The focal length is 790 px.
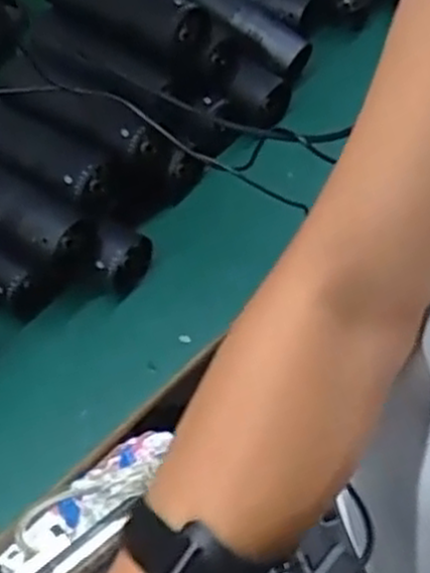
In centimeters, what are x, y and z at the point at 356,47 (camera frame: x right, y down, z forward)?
(15.2, -25.5, 83.5)

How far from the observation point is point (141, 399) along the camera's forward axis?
658 millimetres

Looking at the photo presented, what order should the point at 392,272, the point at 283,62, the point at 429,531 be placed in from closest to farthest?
the point at 392,272, the point at 429,531, the point at 283,62

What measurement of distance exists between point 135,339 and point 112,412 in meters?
0.062

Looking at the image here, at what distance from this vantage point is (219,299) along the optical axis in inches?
27.02

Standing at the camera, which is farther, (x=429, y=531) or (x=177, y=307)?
(x=177, y=307)

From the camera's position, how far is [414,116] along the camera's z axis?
0.280 m

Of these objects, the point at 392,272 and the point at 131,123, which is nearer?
the point at 392,272

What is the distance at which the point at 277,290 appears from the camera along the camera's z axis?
33.2 centimetres

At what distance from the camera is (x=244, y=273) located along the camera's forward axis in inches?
27.47

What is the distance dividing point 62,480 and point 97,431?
0.047 meters

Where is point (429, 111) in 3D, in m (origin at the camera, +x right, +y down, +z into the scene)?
(0.076, -0.062, 0.274)

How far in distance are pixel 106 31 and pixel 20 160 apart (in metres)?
0.154

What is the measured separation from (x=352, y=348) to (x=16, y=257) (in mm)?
392

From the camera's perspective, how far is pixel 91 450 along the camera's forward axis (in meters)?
0.642

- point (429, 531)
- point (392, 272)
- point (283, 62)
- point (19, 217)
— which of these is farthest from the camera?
point (283, 62)

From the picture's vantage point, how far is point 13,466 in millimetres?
641

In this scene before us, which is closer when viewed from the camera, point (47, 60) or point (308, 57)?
point (47, 60)

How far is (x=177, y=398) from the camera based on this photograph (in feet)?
2.146

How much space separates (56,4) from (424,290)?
55.3 cm

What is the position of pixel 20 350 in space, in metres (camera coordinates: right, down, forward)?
(-0.161, 0.054, 0.675)

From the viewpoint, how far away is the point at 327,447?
1.059 feet

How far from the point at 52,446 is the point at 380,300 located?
0.402 meters
